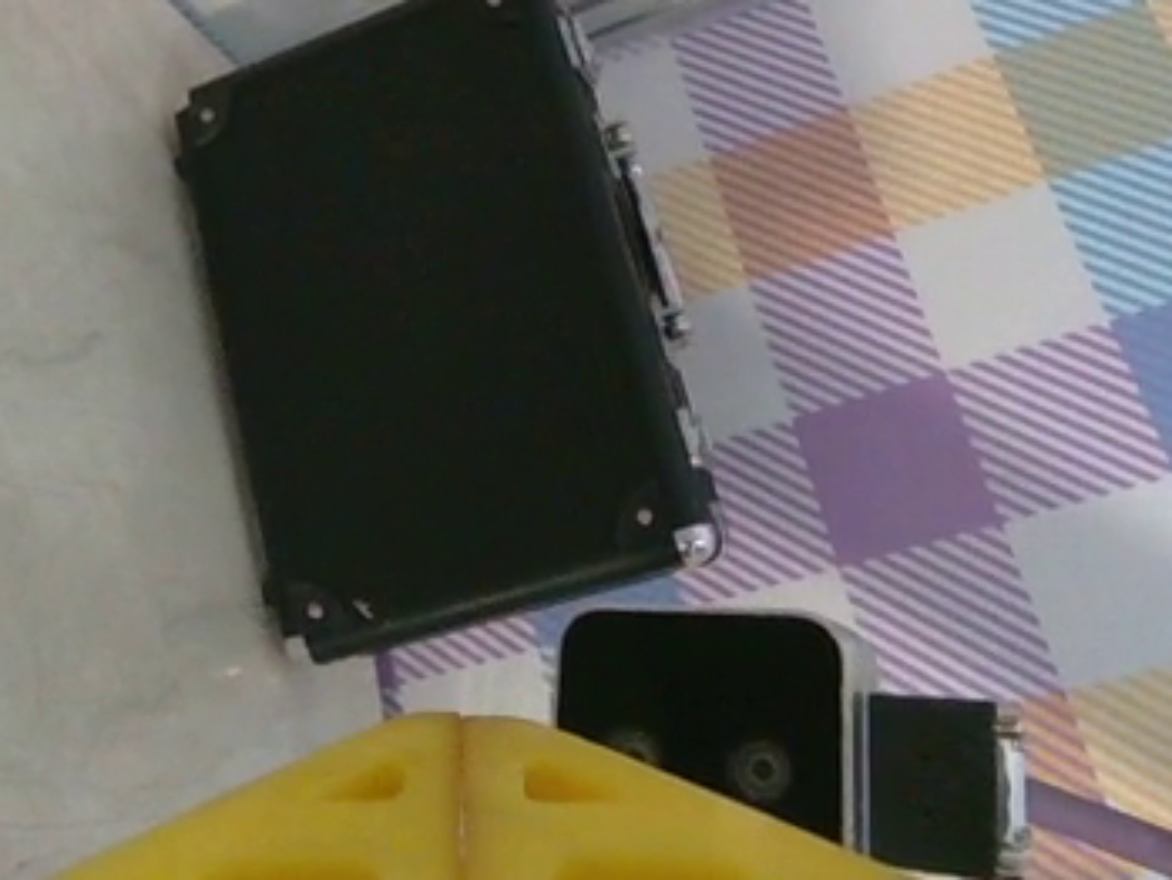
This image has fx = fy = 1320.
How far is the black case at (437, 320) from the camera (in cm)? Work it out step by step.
True size ≈ 29.1 cm
Opposite edges: (357, 23), (516, 610)
Size in pixels = √((516 - 357)² + (610 - 23)²) = 608 px
Depth = focal length × true size / size in pixels = 1320 × 29.1 / 608 = 63.2 cm
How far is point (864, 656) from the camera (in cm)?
18.5
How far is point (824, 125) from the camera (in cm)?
80.0
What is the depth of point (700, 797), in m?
0.08
